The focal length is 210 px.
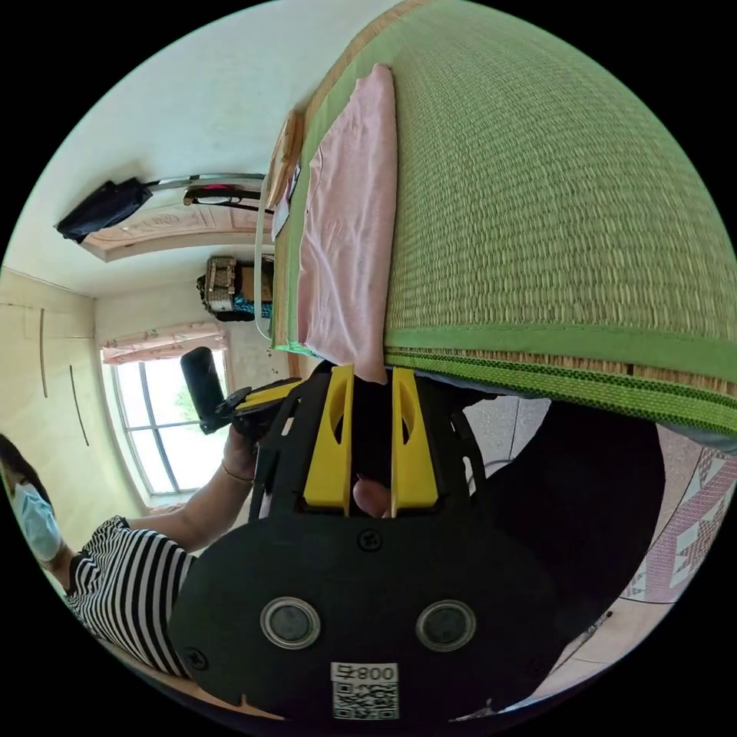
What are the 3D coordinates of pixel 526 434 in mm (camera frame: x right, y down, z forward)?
(593, 230, 686)

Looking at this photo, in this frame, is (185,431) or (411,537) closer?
(411,537)

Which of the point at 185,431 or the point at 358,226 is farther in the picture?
the point at 185,431

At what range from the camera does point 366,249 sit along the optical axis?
20.8 cm

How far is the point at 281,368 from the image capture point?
342.0 cm

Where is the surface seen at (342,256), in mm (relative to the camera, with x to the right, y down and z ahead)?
(-40, -162, 266)

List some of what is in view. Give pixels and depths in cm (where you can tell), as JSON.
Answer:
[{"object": "window", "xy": [161, 414]}, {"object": "pink shirt", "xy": [345, 230], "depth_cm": 25.6}]

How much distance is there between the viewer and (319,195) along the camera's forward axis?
346 millimetres

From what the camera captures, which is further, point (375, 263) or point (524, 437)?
point (524, 437)

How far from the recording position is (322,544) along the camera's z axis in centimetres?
4.3

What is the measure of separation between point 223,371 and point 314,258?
343.9cm

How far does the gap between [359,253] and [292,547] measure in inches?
10.17

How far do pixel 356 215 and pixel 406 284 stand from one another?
0.462ft

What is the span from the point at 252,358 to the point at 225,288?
127.7cm

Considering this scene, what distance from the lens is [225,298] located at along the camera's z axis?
2.20 metres

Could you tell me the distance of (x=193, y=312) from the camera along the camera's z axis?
100.16 inches

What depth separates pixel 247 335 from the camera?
3048mm

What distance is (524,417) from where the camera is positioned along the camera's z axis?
693 mm
